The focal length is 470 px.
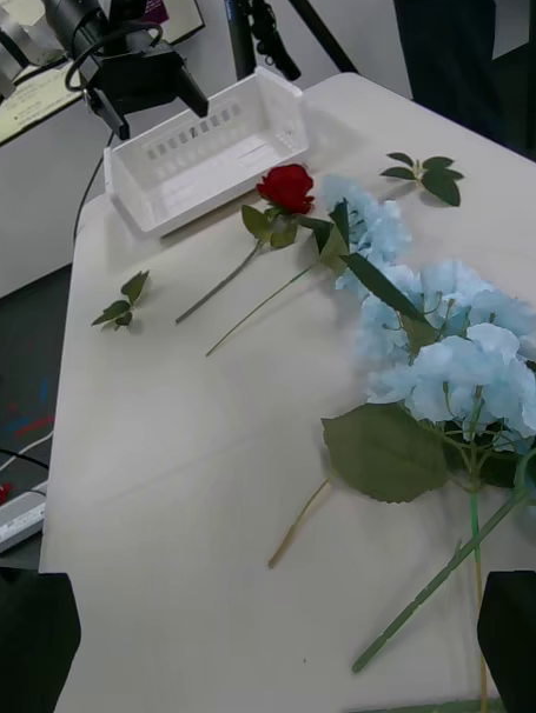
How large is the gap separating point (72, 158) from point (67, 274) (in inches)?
26.72

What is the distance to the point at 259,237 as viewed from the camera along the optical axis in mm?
714

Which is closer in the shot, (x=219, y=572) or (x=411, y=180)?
(x=219, y=572)

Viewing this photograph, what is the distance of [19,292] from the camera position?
2711 millimetres

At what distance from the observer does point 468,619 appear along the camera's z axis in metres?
0.31

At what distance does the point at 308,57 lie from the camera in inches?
86.07

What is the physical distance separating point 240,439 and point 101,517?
16.8cm

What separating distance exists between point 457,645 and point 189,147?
3.183 ft

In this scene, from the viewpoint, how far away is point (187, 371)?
58.5 cm

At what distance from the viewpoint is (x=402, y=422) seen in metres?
0.39

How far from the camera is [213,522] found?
43.3 cm

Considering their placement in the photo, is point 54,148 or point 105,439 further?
point 54,148

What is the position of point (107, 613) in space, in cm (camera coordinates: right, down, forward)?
(-14.4, 23.1, 41.1)

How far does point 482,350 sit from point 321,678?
0.844 ft

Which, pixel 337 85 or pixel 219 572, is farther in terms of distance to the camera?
pixel 337 85

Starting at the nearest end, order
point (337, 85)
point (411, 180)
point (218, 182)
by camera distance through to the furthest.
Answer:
1. point (411, 180)
2. point (218, 182)
3. point (337, 85)

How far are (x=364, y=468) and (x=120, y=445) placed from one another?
29.5 centimetres

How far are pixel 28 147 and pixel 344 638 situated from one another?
8.312ft

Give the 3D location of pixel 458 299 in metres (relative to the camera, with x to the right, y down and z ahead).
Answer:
(0.161, -0.048, 0.390)

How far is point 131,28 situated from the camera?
0.51 metres

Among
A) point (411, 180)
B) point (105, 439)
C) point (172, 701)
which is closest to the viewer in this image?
point (172, 701)

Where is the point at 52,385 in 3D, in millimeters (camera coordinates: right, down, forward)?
(-950, 127, 2031)

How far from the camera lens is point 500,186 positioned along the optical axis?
60.4cm
